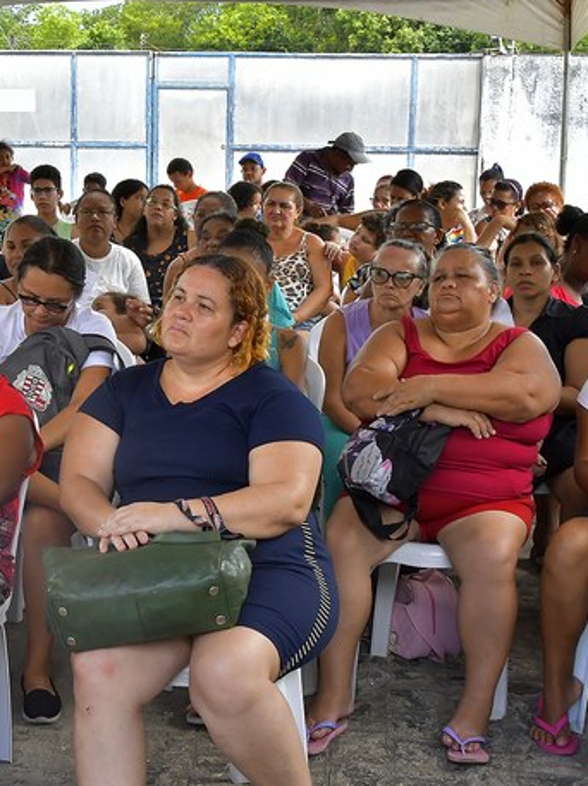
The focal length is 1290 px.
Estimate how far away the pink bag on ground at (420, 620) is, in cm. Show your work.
Edge pixels: (426, 569), (425, 658)
True span: about 26.5 cm
Apparent span = sqrt((426 - 425)^2 + (658 - 569)^2) = 89 px
Depth = focal length * true span / apparent span = 1290 * 26.5 / 89 = 384.1 cm
